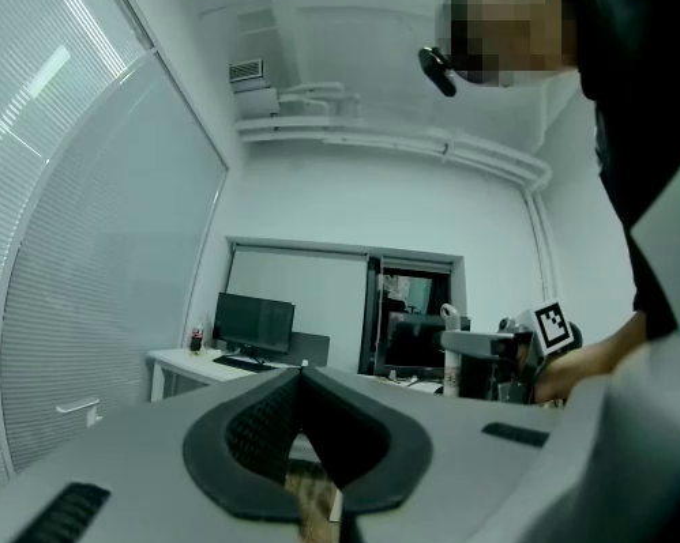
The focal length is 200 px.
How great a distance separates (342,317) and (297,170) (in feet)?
4.880

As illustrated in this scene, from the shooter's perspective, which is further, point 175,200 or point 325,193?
point 325,193

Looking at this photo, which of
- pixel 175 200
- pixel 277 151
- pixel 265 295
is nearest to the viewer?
pixel 175 200

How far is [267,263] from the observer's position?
1.778m

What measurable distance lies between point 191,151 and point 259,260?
1068 mm

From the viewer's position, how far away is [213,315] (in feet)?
5.111

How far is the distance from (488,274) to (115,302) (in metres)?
2.722

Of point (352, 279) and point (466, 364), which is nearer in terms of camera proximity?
point (466, 364)

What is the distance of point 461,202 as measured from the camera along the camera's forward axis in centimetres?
195.0

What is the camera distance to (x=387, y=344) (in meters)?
1.305

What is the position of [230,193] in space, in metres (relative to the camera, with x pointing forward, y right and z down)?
(1.681, -1.000, -0.745)

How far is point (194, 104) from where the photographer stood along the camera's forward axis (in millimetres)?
945

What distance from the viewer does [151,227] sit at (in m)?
0.859

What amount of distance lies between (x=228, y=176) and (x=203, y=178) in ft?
1.170

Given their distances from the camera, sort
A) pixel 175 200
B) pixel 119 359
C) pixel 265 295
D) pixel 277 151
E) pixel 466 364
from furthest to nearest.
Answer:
1. pixel 277 151
2. pixel 265 295
3. pixel 175 200
4. pixel 119 359
5. pixel 466 364

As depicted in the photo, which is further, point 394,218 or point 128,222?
point 394,218

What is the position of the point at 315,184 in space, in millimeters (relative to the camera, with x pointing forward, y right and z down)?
(1873, -216, -839)

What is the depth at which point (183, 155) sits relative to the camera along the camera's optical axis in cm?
100.9

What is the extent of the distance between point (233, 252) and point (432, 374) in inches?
77.30

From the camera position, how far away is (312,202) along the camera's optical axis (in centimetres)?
181.3

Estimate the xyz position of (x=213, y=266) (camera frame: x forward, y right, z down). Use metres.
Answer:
(1.520, -1.061, -0.049)

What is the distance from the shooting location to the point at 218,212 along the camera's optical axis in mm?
1521

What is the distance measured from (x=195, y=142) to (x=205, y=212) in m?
0.548
